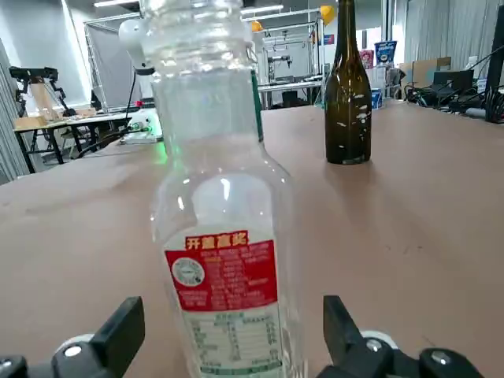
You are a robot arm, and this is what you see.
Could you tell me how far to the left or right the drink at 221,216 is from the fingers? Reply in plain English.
Looks like 0.2 centimeters to the left.
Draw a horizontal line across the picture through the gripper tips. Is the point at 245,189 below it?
No.
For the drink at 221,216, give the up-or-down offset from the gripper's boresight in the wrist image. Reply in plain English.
You need 5.1 centimeters up.
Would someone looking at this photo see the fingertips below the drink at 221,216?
Yes.
